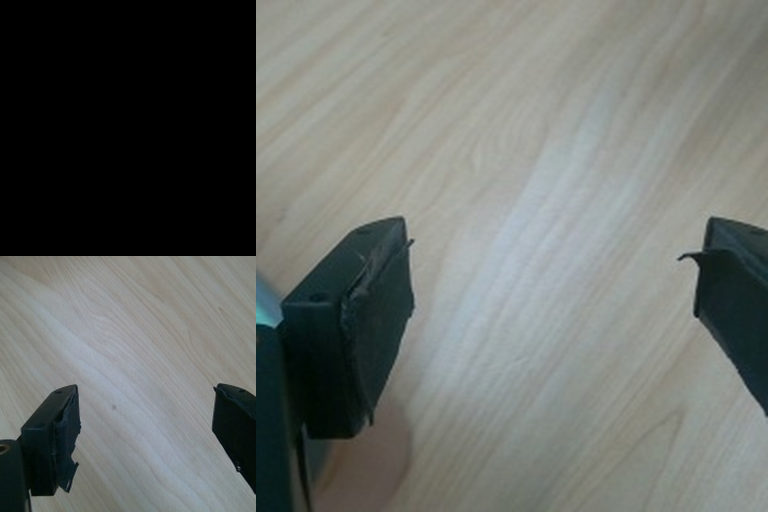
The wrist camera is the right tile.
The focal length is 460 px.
Could you check which is nearer to the camera, pixel (466, 56) or pixel (624, 254)?
Answer: Pixel (624, 254).
what is distance of pixel (762, 210) to the camera
I need it in mm.
Answer: Approximately 209 mm.
Which object, pixel (698, 208) or pixel (274, 250), has more distance to the camera?
Answer: Pixel (274, 250).
Not the pixel distance, the real one: how far is pixel (274, 250) from pixel (762, 210), in mm?
Answer: Approximately 252 mm.
